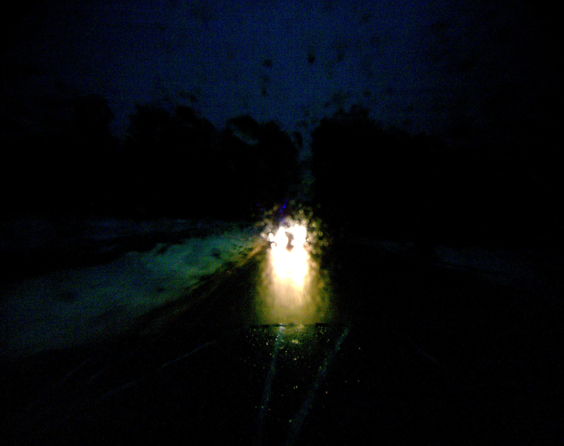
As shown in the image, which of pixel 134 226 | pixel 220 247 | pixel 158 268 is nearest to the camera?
pixel 158 268

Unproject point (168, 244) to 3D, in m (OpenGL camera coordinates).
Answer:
(-3.80, -0.62, -6.58)

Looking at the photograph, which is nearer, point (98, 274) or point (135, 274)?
point (98, 274)

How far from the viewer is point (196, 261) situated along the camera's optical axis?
621cm

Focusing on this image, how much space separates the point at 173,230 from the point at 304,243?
9229mm

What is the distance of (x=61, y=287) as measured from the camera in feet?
10.3

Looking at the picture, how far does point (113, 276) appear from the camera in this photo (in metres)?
3.90

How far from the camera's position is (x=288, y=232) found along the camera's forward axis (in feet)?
51.5

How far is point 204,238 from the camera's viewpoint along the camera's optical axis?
9225 mm

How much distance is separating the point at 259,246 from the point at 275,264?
4.92 m

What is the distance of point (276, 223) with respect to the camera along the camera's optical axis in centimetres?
3673

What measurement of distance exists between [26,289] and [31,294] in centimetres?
15

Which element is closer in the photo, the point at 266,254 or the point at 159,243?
the point at 159,243

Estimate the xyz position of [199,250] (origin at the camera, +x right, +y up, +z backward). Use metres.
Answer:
(-3.12, -0.94, -7.38)

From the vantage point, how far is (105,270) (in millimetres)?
3992

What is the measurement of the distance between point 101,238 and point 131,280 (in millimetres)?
3952

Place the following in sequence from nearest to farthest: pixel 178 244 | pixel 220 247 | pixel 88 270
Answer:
1. pixel 88 270
2. pixel 178 244
3. pixel 220 247

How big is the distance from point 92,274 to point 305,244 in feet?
39.4

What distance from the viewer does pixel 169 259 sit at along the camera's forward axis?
18.7 ft

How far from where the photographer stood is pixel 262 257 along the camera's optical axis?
977cm

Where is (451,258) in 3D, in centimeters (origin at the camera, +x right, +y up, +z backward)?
(1279, -252, -1502)

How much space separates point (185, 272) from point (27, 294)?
2.65 m

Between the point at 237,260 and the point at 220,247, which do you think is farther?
the point at 220,247
